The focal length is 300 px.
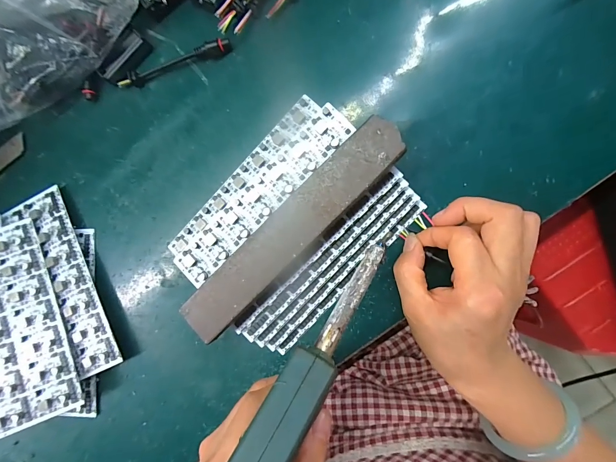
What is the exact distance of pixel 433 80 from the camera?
0.248 meters

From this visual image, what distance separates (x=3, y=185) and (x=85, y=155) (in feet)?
0.316

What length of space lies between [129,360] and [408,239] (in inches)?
10.74

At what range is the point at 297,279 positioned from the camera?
234mm

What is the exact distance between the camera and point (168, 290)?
279 millimetres

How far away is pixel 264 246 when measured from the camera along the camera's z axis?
21.5 cm

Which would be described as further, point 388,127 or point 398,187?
point 398,187

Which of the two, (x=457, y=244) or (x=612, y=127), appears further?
(x=612, y=127)

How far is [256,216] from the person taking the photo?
0.780 feet

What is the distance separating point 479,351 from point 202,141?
0.276 metres

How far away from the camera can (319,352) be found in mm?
173

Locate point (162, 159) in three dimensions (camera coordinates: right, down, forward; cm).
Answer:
(-13.7, -6.7, 28.3)

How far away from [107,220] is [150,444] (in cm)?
21.2

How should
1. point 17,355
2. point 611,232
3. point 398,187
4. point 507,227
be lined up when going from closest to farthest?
point 507,227
point 398,187
point 17,355
point 611,232

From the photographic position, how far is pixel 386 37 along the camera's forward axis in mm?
252

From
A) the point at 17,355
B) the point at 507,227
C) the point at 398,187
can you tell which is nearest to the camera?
the point at 507,227

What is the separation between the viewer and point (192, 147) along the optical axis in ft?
0.912

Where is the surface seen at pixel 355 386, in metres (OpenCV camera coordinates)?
(0.050, 0.163, 0.316)

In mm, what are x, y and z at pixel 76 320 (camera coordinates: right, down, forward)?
(-211, 81, 274)

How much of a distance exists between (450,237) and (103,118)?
1.060 feet

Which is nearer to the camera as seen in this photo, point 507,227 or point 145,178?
point 507,227

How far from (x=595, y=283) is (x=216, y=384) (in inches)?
21.29

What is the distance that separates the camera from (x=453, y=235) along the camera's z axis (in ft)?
0.678
